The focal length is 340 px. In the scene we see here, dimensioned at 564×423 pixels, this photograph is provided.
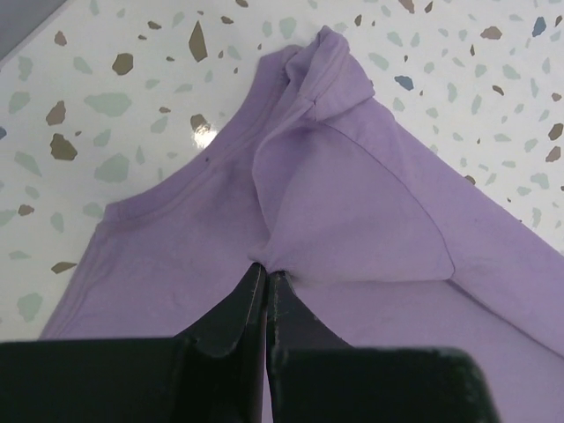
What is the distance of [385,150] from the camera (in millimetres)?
289

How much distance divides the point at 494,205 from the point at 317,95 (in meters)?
0.193

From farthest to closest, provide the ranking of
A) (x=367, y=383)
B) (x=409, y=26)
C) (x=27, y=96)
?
1. (x=409, y=26)
2. (x=27, y=96)
3. (x=367, y=383)

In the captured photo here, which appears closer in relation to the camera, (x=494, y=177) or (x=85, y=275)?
(x=85, y=275)

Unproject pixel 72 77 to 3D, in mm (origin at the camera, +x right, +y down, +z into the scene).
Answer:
(-167, -106, 264)

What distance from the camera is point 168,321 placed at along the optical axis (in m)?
0.277

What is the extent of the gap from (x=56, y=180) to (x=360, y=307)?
0.886ft

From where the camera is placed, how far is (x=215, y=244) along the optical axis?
28.1 cm

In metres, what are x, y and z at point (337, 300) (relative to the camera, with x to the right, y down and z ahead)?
(0.044, 0.076, 0.300)

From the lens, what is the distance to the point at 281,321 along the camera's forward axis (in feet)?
0.279

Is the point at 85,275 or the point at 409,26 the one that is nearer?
the point at 85,275

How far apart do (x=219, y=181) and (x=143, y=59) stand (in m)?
0.114

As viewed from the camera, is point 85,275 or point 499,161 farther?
point 499,161

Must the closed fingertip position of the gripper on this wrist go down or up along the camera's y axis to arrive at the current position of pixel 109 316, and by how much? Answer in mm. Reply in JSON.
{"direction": "down", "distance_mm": 57}

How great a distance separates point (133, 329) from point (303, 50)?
0.882 feet

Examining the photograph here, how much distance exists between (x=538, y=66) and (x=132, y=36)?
0.374 m

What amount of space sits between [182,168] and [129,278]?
0.097 m

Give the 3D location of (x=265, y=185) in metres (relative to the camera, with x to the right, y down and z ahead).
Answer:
(-0.018, -0.023, 0.275)

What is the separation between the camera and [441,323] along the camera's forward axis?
317mm

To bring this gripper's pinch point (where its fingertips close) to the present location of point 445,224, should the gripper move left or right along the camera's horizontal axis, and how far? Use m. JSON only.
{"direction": "right", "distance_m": 0.145}

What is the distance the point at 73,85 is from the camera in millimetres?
264

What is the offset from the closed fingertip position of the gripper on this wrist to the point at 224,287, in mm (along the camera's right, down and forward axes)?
(-44, 36, 133)

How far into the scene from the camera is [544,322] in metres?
0.321

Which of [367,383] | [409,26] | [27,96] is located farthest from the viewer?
[409,26]

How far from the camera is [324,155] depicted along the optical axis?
27.5cm

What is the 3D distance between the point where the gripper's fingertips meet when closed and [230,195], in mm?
146

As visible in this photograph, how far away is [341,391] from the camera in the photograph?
30mm
